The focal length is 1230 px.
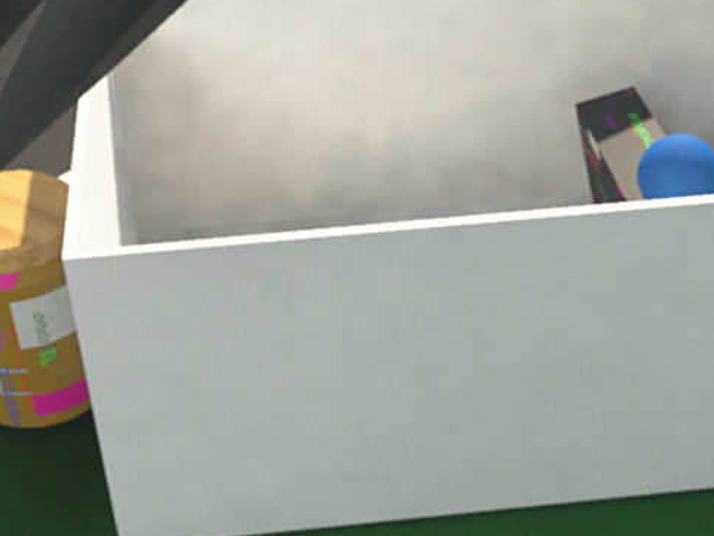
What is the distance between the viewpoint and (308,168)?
76.6 centimetres

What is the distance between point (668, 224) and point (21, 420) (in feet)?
1.12

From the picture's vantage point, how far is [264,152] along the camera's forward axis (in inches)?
29.73

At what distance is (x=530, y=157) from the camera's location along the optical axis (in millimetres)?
782

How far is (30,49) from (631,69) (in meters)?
0.47

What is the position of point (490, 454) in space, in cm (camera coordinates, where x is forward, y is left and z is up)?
(57.0, -6.2, -8.7)

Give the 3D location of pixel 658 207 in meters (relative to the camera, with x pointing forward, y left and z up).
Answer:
(0.497, -0.121, 0.024)

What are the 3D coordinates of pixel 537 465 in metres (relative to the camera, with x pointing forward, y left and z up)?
(0.578, -0.085, -0.093)

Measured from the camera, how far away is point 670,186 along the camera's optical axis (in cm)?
59.7

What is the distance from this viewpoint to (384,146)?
0.76 metres

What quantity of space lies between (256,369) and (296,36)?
260 millimetres

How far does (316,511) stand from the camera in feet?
1.90

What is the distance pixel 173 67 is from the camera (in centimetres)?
71.3

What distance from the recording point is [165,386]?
1.707ft

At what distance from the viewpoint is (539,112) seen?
76.3 cm
